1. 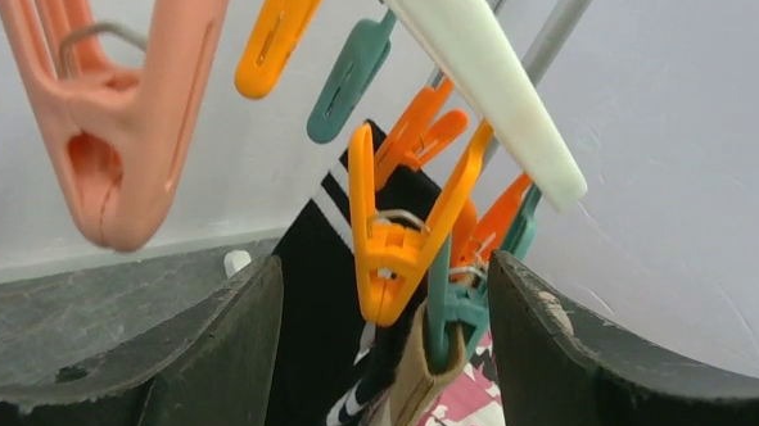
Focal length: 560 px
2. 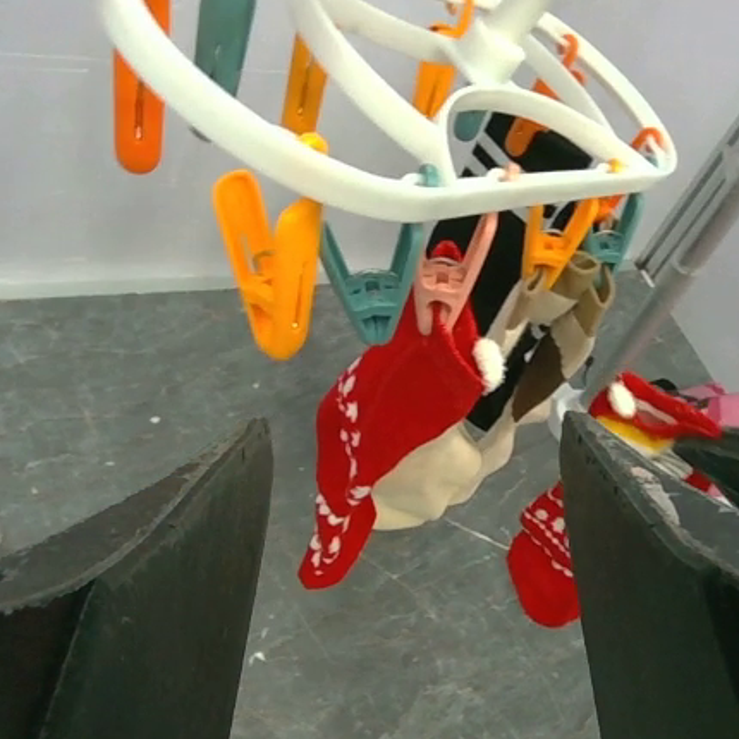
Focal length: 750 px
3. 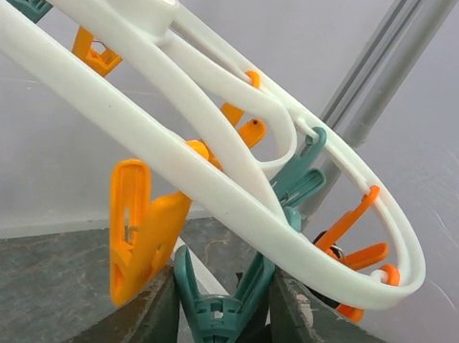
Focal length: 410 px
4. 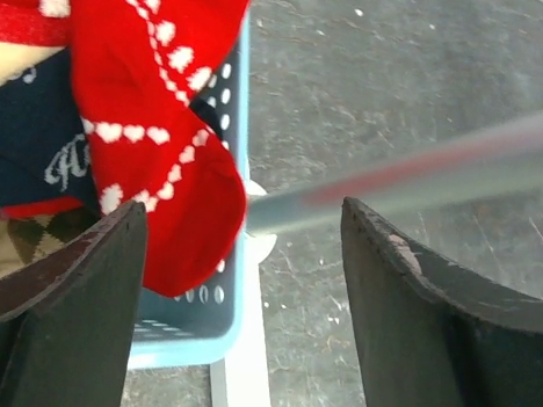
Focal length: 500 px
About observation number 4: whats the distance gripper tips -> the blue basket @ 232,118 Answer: 0.116 m.
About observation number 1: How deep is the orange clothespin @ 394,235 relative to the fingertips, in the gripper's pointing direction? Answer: 0.010 m.
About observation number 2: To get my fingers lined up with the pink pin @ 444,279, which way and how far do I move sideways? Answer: 0.011 m right.
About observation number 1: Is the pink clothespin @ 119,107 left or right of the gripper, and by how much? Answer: 0.036 m left.
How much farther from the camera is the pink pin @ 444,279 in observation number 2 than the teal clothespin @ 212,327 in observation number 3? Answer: 0.156 m.
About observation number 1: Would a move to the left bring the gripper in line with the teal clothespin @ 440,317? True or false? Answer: False.
